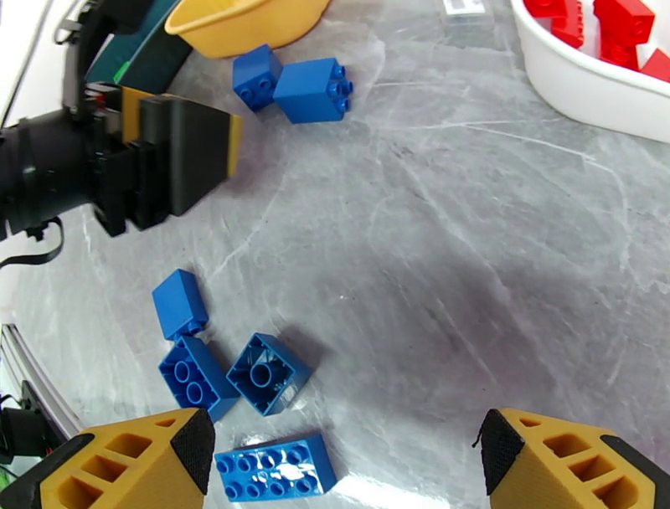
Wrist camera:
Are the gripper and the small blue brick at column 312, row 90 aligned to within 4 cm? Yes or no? no
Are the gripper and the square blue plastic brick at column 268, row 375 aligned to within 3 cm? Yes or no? no
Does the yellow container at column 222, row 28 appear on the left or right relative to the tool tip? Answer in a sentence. From the hand's current position, the yellow container at column 222, row 28 is to the left.
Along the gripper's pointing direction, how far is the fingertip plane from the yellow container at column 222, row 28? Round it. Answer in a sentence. The along-axis distance from the fingertips to the yellow container at column 222, row 28 works out to 24 cm.
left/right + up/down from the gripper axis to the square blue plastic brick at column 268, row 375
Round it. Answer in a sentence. The alignment correction needed for the square blue plastic brick at column 268, row 375 in gripper coordinates is 4 cm left and 5 cm down.
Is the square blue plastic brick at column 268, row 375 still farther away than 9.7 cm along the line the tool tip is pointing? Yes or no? no
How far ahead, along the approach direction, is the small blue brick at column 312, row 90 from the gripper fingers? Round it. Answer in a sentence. The remaining forward travel before the fingers are even with the small blue brick at column 312, row 90 is 16 cm.
